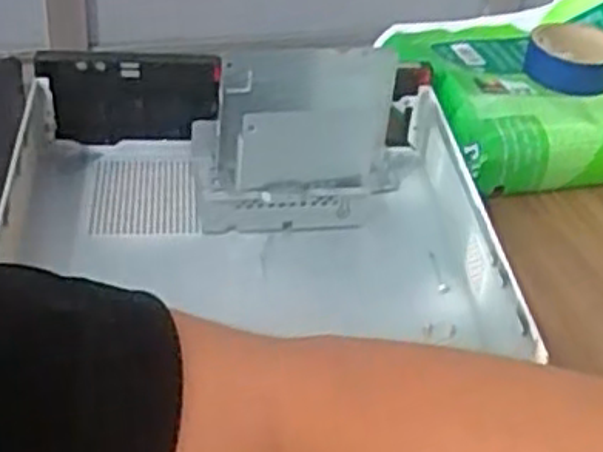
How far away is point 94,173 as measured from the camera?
0.755 metres

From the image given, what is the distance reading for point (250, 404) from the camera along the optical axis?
0.746 feet

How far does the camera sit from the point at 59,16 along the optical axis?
1357 mm

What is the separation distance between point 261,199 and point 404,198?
0.445 ft

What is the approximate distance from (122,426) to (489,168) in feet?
1.742

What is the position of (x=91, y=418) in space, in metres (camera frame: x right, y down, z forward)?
(-0.054, 0.049, 0.242)

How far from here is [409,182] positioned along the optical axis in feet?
2.517

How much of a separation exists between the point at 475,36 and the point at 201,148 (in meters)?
0.299

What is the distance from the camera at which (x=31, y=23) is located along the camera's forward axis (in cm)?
130.5

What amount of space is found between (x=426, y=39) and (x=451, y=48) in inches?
1.07

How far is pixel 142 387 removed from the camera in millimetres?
240

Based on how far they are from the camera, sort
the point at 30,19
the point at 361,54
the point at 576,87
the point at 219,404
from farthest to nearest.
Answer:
1. the point at 30,19
2. the point at 576,87
3. the point at 361,54
4. the point at 219,404

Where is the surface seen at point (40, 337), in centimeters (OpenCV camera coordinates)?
(-6.3, 2.7, 22.8)

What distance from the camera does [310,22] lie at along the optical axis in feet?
4.900

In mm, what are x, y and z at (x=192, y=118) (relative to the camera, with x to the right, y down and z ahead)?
(-89, -88, 742)

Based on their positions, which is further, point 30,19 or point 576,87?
point 30,19

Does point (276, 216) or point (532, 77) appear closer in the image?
point (276, 216)

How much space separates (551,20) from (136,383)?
75.8cm

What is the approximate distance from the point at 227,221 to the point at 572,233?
0.277 metres

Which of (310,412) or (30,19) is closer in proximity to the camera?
(310,412)

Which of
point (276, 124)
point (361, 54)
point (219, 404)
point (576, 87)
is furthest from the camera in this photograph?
point (576, 87)

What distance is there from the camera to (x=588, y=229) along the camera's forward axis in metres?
0.730

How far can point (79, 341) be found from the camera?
0.230 m
